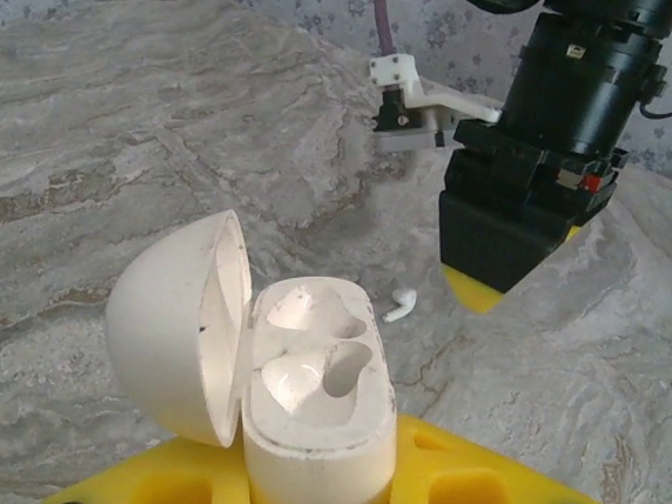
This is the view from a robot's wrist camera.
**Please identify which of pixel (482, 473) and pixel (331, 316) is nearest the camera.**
Pixel (482, 473), it seems.

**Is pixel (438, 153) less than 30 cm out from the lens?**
No

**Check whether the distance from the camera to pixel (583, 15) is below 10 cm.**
No

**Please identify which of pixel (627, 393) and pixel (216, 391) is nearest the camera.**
Pixel (216, 391), by the look of it.

